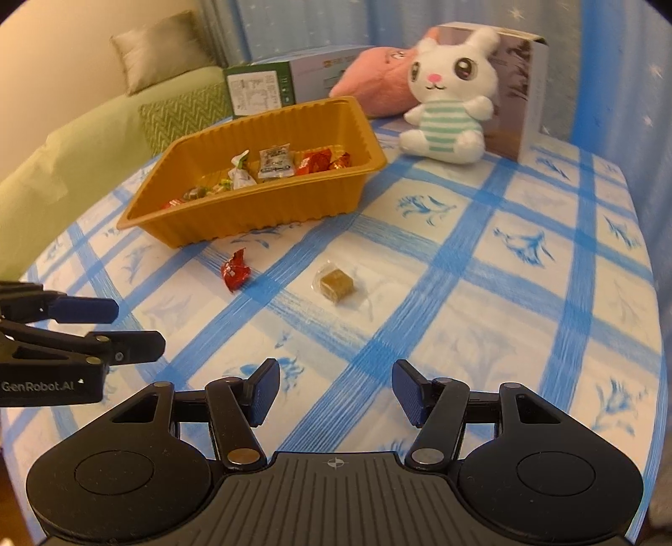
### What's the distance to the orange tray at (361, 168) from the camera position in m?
approx. 0.24m

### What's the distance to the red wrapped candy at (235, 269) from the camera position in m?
approx. 0.26m

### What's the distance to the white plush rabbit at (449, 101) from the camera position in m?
approx. 0.30m

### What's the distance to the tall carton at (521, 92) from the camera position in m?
approx. 0.29m

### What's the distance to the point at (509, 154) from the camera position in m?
approx. 0.36m

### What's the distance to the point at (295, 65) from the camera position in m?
approx. 0.42m

